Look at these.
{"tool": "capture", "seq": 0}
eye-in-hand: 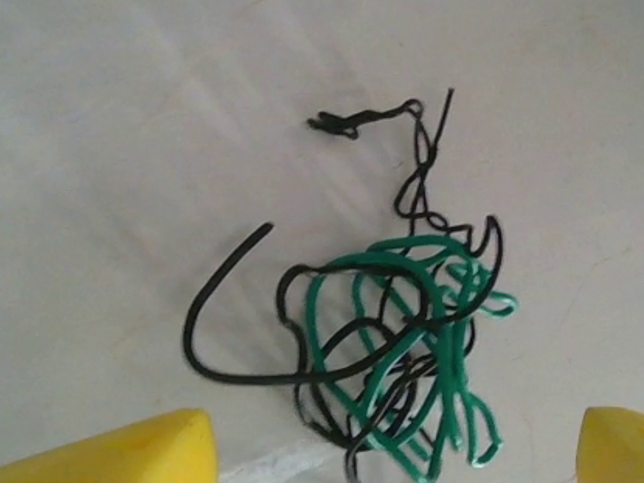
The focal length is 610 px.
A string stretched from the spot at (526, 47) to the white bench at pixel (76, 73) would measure 147 mm.
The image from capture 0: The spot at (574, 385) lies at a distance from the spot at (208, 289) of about 139 mm.
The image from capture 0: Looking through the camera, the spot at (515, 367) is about 210 mm away.
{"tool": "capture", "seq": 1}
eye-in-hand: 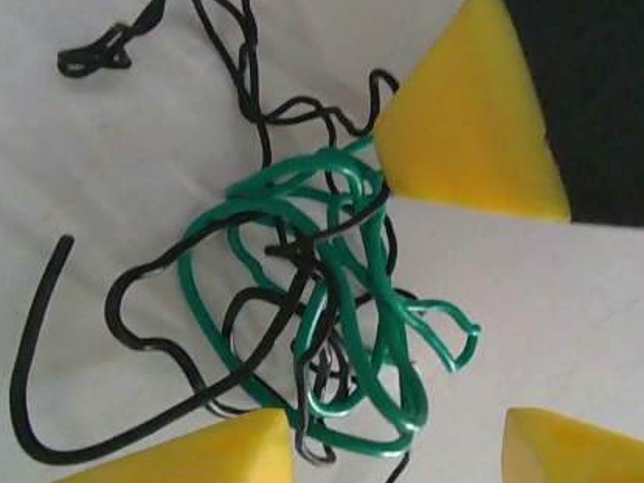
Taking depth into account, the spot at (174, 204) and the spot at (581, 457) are 102 mm apart.
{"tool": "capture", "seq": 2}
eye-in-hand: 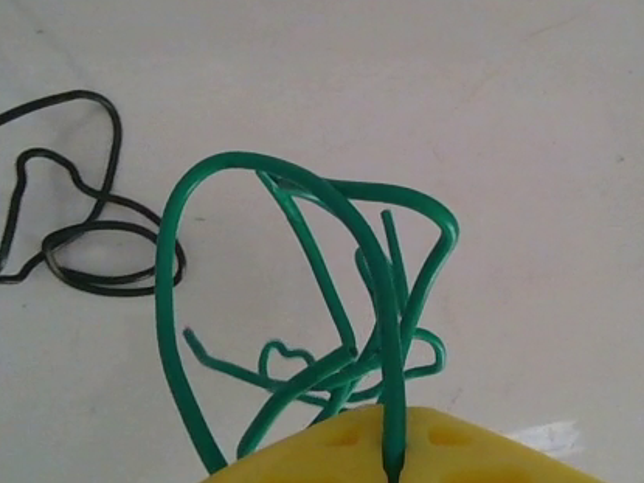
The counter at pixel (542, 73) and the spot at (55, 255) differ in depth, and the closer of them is the spot at (55, 255).
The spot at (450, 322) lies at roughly 232 mm from the camera.
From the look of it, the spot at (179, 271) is 213 mm from the camera.
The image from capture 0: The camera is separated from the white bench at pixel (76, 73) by 161 mm.
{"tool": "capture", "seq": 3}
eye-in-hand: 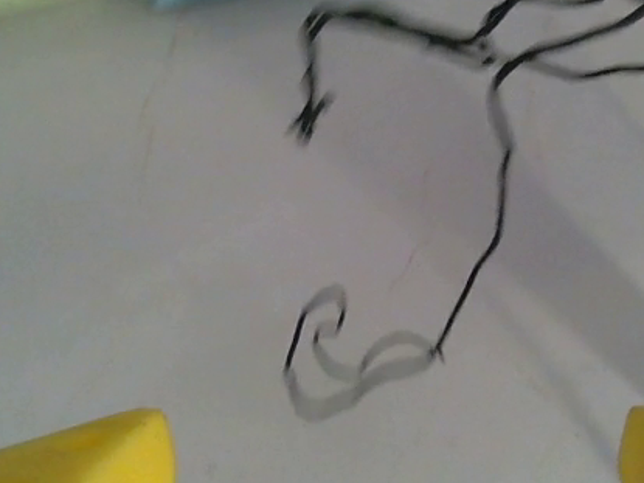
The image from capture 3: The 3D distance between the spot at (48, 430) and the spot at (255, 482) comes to 87 mm.
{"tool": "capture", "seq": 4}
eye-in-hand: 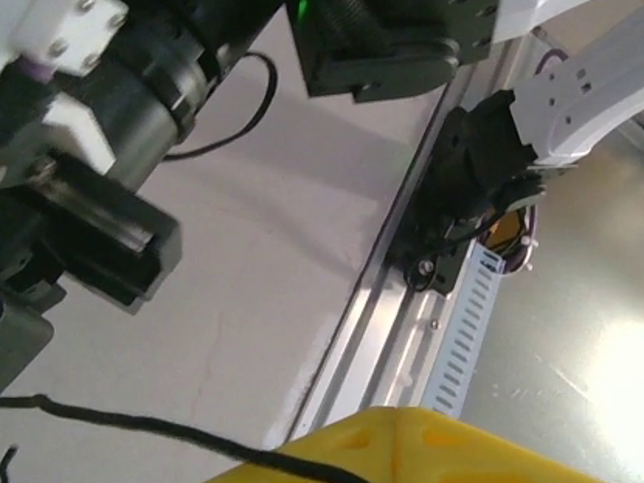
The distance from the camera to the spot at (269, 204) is 503 mm.
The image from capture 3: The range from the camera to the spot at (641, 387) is 385 mm.
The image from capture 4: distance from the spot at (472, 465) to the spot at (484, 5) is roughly 179 mm
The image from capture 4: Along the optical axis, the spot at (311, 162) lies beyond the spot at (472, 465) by 460 mm.
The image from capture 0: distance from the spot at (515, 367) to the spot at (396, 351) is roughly 63 mm
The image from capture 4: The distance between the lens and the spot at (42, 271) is 182 mm.
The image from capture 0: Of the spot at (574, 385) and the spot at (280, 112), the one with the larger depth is the spot at (574, 385).
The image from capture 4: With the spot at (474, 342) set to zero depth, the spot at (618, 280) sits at 110 mm.
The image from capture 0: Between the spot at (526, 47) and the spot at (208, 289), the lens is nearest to the spot at (208, 289).
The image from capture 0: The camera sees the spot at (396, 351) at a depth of 171 mm.
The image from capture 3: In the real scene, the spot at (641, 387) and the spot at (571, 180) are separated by 151 mm, point to point.
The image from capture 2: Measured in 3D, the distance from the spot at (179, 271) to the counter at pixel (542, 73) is 161 mm.
